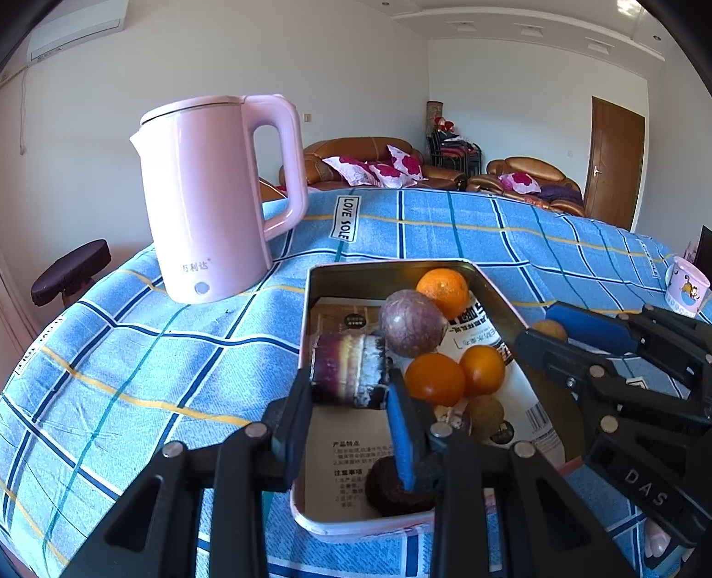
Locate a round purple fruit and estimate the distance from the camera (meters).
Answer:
[411,323], 0.177 meters

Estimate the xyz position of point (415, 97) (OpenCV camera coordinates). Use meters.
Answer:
(0.892, -2.845, 3.379)

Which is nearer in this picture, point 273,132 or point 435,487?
point 435,487

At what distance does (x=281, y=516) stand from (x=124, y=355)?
0.678ft

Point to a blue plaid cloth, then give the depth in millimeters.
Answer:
(182,360), 191 millimeters

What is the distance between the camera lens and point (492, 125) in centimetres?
327.0

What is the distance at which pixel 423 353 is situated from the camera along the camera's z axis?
0.18 meters

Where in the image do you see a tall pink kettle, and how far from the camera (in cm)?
[210, 195], 23.7 cm

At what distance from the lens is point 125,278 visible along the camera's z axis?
0.27 meters

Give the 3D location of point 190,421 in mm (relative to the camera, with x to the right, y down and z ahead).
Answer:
(-105, 84, 142)

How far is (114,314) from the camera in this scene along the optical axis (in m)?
0.22

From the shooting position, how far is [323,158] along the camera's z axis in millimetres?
2302

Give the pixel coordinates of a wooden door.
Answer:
(615, 162)

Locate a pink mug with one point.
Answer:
(687, 286)

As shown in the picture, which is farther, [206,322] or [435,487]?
[206,322]

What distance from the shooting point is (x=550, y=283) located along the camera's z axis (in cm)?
28.4

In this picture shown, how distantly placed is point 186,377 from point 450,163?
4.05m

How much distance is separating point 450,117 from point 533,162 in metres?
1.50

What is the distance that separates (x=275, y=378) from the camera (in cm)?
18.2

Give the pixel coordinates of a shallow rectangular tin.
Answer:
[308, 323]

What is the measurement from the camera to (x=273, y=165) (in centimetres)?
226.2

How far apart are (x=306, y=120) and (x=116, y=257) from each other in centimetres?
204.2

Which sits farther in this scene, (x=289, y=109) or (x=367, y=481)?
(x=289, y=109)
